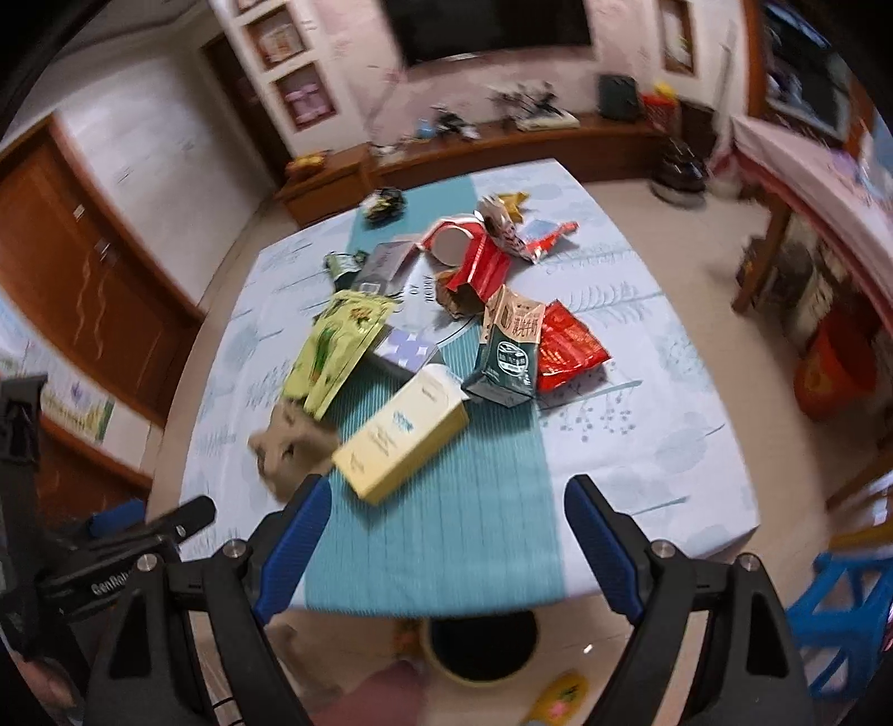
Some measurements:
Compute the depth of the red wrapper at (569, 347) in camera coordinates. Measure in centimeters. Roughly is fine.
30 cm
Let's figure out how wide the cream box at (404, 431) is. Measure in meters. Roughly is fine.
0.06 m
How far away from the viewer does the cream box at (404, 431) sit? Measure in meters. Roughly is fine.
0.27 m
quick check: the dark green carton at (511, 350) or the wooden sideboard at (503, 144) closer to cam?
the dark green carton
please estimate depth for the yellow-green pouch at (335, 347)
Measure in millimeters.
323 mm
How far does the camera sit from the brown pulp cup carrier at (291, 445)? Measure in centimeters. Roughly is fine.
30 cm
